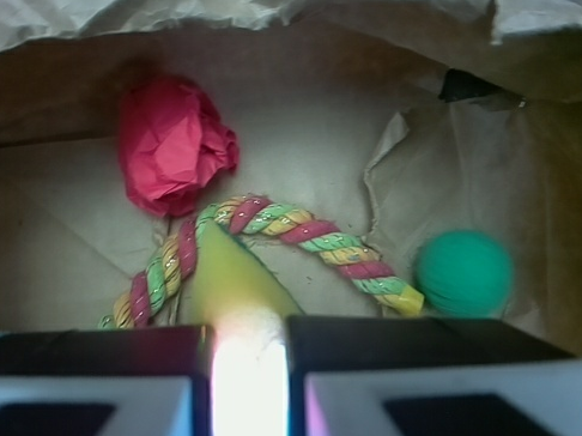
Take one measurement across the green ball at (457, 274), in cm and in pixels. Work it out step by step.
Physical size ~ 4.2 cm
Edges: (413, 274), (513, 274)
Size in the image = 513 - 413 = 100 px
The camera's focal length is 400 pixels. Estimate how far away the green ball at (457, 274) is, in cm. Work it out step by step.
Distance from the camera = focal length * physical size / size in the image = 400 * 4.2 / 100 = 16.8 cm
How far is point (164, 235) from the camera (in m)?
0.194
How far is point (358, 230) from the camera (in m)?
0.200
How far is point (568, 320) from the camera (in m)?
0.161
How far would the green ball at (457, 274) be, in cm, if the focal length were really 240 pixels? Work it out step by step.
Distance from the camera = focal length * physical size / size in the image = 240 * 4.2 / 100 = 10.1 cm
